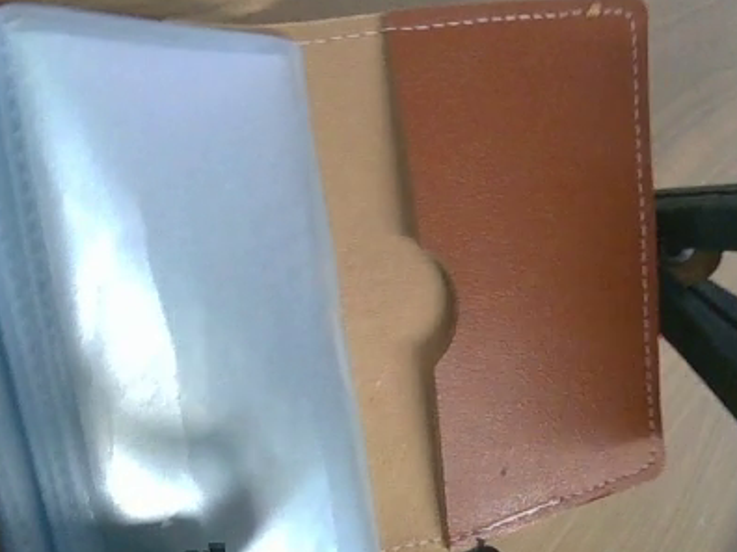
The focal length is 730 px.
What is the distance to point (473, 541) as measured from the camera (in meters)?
0.150

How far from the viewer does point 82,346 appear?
0.089 m

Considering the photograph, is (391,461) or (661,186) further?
(661,186)

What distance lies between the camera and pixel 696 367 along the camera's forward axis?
0.561 feet

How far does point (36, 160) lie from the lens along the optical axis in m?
0.086

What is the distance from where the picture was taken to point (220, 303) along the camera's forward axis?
0.107m

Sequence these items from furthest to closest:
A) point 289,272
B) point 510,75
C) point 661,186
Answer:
point 661,186, point 510,75, point 289,272

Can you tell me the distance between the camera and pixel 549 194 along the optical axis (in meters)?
0.145

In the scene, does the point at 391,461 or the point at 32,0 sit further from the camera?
the point at 391,461

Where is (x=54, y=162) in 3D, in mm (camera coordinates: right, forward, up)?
(-38, 88, 14)

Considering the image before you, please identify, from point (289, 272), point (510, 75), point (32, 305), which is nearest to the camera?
point (32, 305)

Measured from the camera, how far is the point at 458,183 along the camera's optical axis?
0.454ft

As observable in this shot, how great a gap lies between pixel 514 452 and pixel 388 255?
0.162 ft

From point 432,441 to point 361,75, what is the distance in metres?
0.072

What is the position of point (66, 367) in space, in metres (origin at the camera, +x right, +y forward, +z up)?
(-0.037, 0.088, -0.011)

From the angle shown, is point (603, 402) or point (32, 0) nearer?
point (32, 0)

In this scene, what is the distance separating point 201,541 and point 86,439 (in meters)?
0.025

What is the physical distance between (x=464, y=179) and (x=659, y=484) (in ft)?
0.645

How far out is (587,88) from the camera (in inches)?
5.77

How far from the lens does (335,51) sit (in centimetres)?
13.5

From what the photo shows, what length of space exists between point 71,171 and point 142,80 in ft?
0.057

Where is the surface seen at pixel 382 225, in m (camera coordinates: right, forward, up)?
(0.003, 0.139, 0.009)

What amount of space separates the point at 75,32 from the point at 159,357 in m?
0.043
